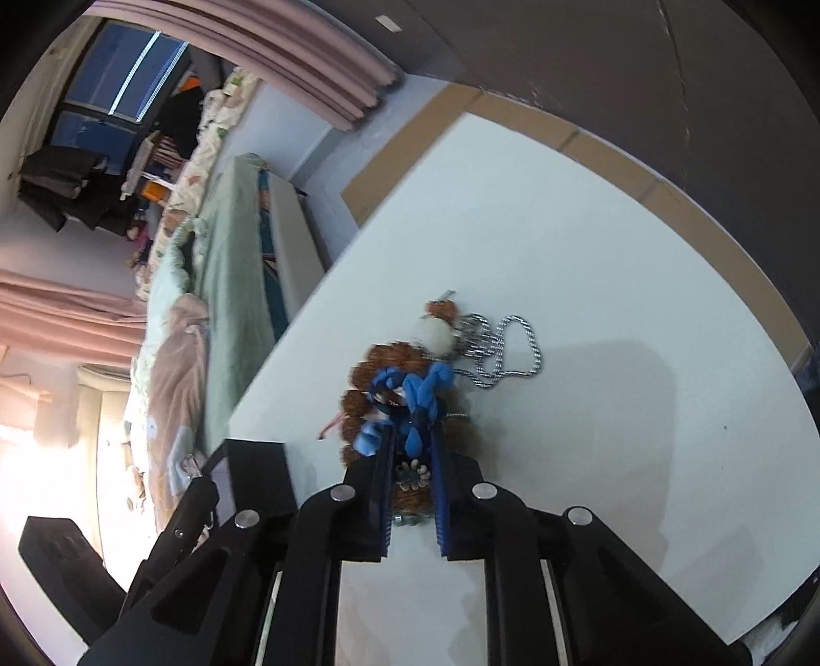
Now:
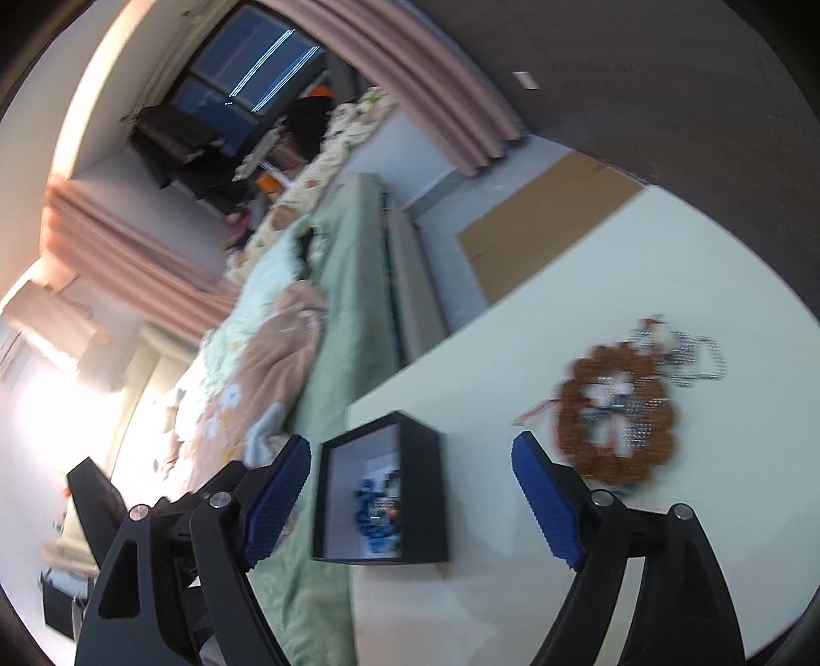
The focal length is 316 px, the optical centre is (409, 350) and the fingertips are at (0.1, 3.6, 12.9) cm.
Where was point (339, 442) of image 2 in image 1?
[208, 469]
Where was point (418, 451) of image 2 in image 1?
[259, 468]
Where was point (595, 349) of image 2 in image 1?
[371, 351]
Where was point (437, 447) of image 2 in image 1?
[283, 455]
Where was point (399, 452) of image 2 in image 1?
[231, 481]
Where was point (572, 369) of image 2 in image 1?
[353, 377]
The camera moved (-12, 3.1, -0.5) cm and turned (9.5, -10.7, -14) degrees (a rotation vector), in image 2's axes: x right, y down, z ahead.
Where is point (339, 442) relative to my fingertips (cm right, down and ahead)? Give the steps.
Match in image 1: (208, 469)
Lens distortion: too large to triangulate
Depth by eye ≈ 28.5 cm
Right of the camera ≈ -6.6 cm
Down from the camera ≈ 8.6 cm
Offset = (right, down, depth) - fingertips = (-6.6, 8.6, 28.5) - (0.1, 3.6, 12.9) = (-6.7, 5.0, 15.6) cm
Would the fingertips close on that exact spot? no
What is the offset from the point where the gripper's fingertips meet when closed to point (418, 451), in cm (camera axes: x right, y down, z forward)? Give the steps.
Match in image 1: (259, 468)
Lens distortion: too large to triangulate
Depth by eye ≈ 23.5 cm
Right of the camera ≈ 0.7 cm
Down from the camera ≈ 7.7 cm
Offset = (right, down, depth) - fingertips = (0.7, 7.7, 23.5) - (0.1, 3.6, 12.9) = (0.6, 4.1, 10.6) cm
Would the fingertips close on that exact spot? no
